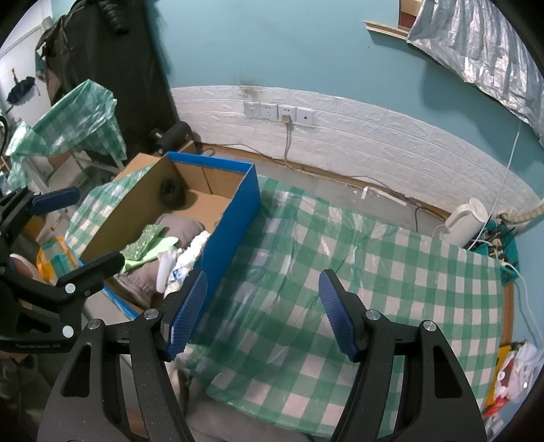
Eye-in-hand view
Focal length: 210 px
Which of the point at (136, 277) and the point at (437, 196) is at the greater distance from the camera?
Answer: The point at (437, 196) is further.
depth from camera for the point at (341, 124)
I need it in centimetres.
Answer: It's 74.1 cm away.
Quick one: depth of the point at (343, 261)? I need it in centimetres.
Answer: About 34.9 cm from the camera.
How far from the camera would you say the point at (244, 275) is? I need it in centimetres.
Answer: About 34.0 cm.
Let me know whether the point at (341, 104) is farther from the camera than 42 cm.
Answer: yes
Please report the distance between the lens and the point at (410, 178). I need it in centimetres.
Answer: I'd estimate 74.5 cm.
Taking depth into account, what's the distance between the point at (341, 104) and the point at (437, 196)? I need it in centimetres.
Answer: Somewhere around 60.5 cm.
